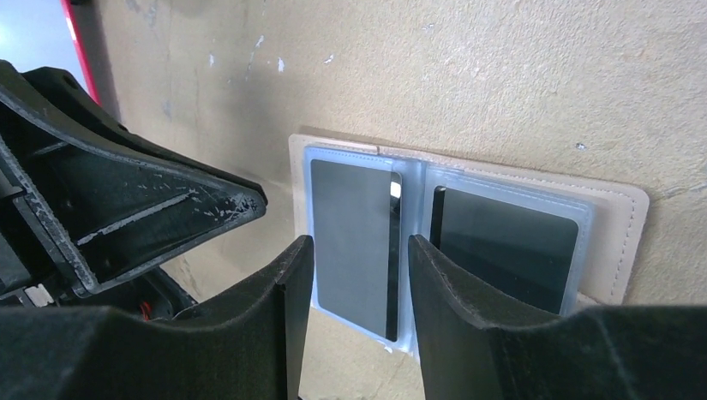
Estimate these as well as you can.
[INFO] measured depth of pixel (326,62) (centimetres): 18.2
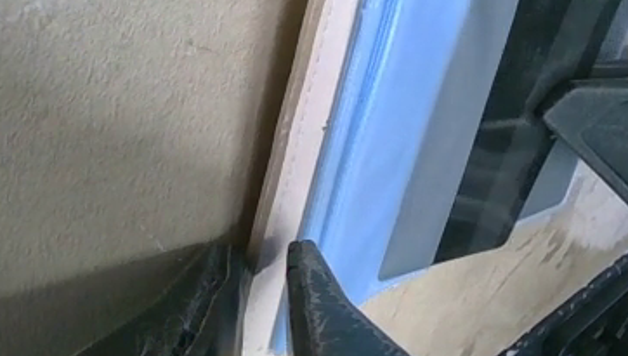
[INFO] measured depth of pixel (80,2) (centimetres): 10.0
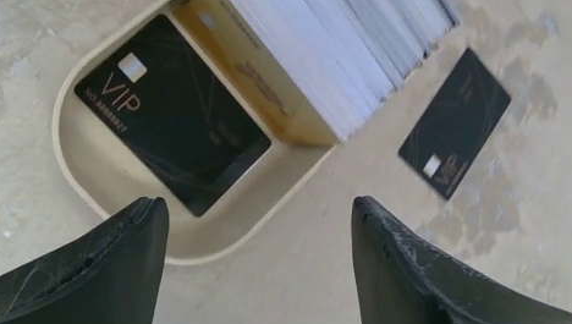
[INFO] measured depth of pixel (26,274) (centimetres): 8.8
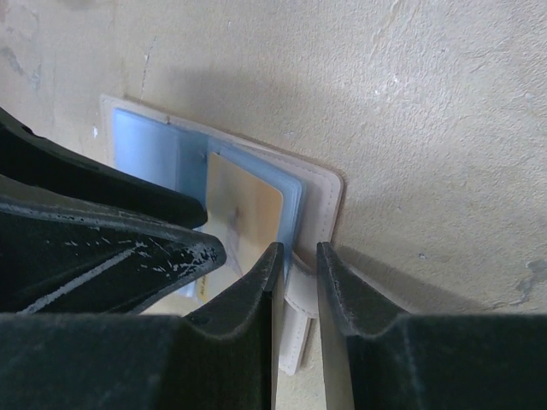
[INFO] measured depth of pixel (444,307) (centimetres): 12.8
